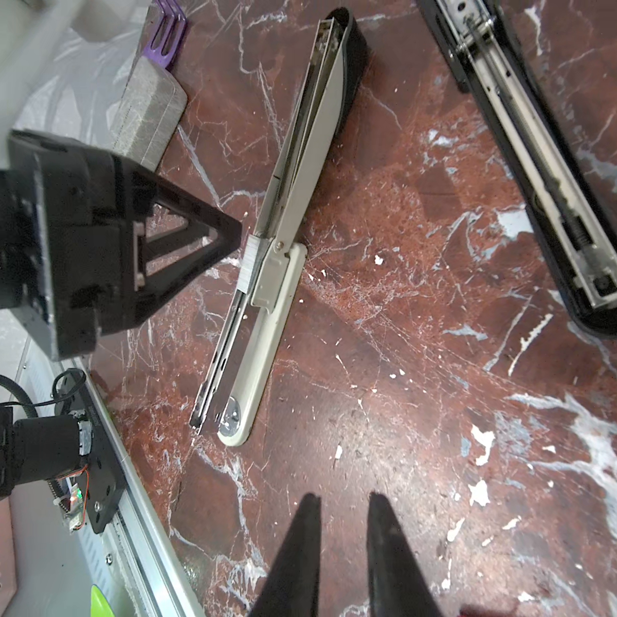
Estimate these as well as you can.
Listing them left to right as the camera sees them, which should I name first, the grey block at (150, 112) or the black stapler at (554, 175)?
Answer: the grey block
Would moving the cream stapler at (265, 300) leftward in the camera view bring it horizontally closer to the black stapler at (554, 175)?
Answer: no
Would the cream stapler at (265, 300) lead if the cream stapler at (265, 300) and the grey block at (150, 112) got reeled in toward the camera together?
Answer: yes
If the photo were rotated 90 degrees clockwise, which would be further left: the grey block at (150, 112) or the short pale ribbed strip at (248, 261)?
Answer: the short pale ribbed strip
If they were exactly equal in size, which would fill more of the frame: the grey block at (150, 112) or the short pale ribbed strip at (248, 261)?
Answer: the short pale ribbed strip
